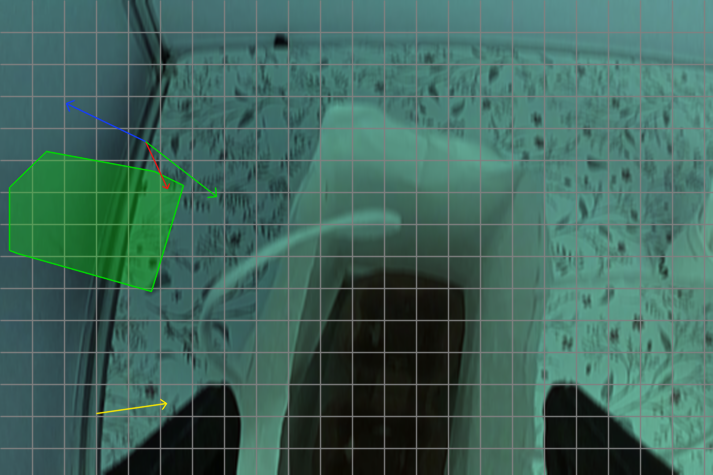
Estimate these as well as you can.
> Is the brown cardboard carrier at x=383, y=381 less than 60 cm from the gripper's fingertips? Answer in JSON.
{"estimate": true}
